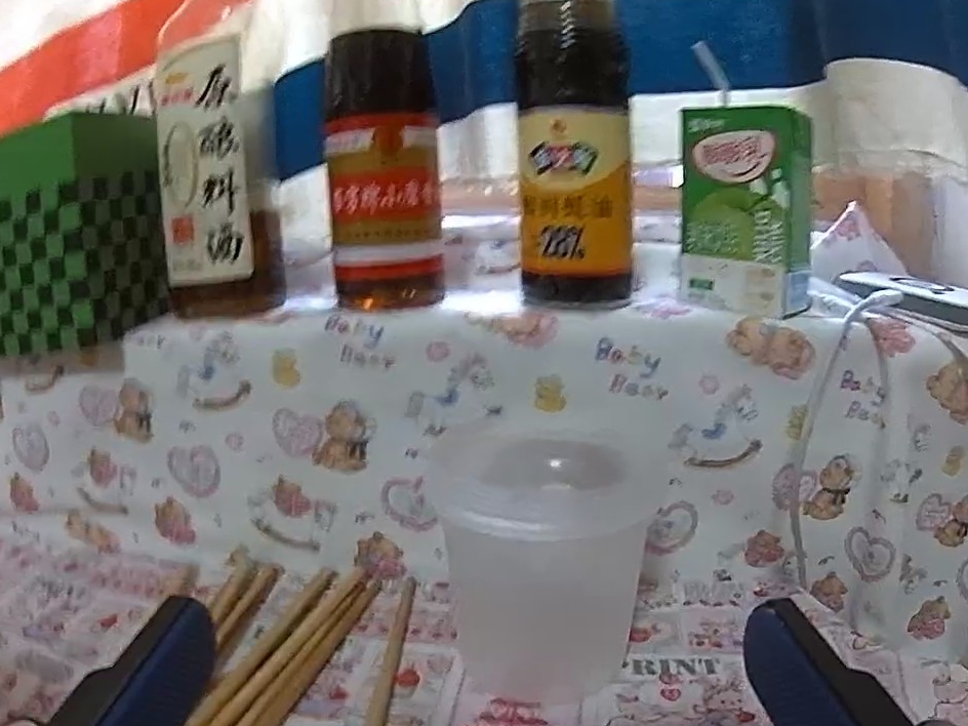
Q: If you had to point to where the green checkered box @ (37, 243) isn't, would you point left or right of centre?
A: right
Q: To get the green checkered box @ (37, 243) more centred, should the arm rotate the camera a bit left?
A: yes
